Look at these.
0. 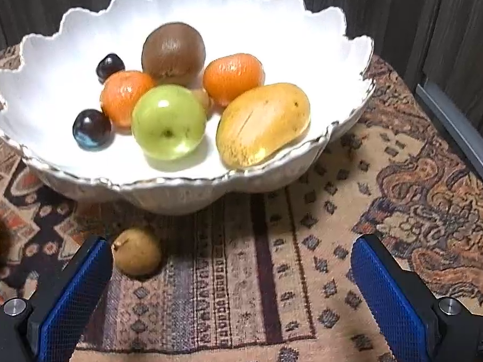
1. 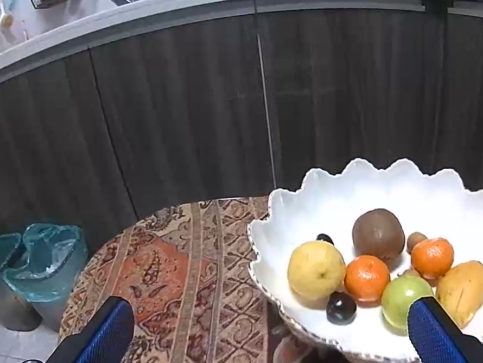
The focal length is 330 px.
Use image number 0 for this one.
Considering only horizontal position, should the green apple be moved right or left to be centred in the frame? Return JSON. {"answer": "right"}
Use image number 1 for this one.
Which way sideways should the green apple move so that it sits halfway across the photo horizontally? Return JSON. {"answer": "left"}
